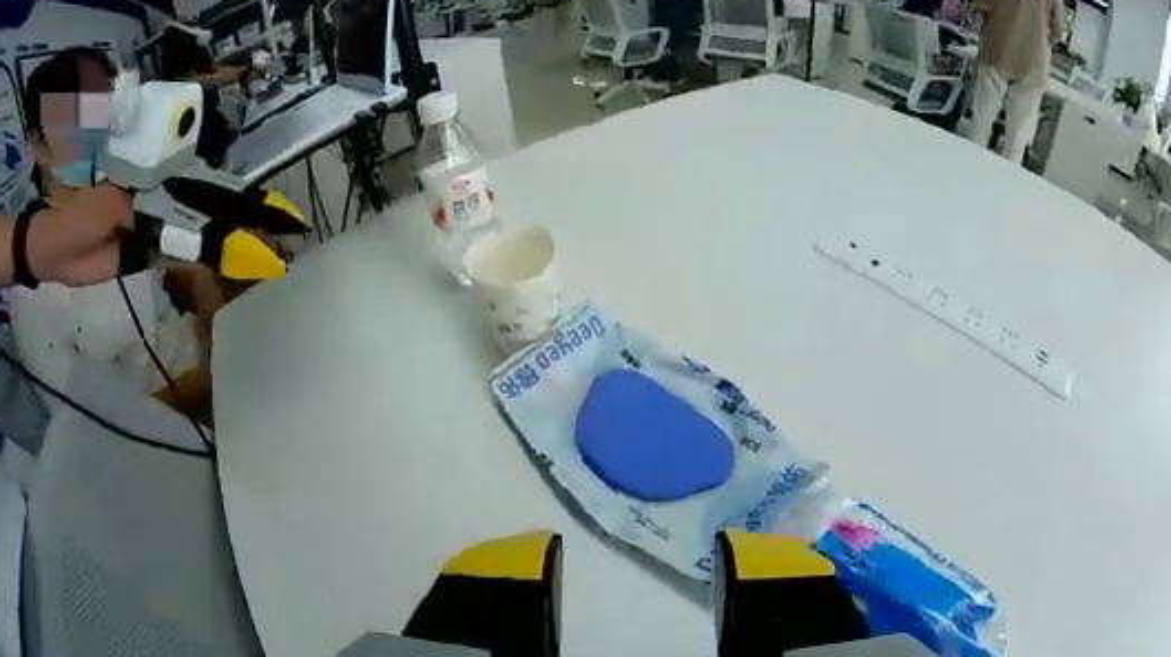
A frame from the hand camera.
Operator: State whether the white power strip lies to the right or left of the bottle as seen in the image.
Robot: right
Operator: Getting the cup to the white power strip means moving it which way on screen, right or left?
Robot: right
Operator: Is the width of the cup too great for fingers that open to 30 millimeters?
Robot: yes
